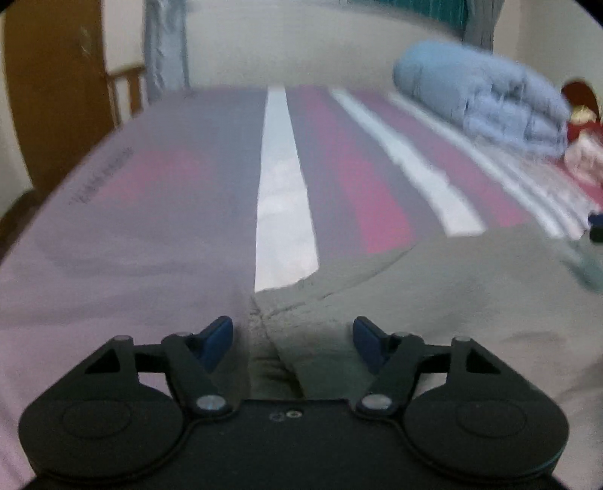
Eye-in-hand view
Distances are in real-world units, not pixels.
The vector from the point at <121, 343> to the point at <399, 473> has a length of 9.2 cm.
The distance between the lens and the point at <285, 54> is 108.5 cm.
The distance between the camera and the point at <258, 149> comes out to 38.2 cm.
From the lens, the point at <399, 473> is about 3.7 cm away.
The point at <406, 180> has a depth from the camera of 33.6 cm.
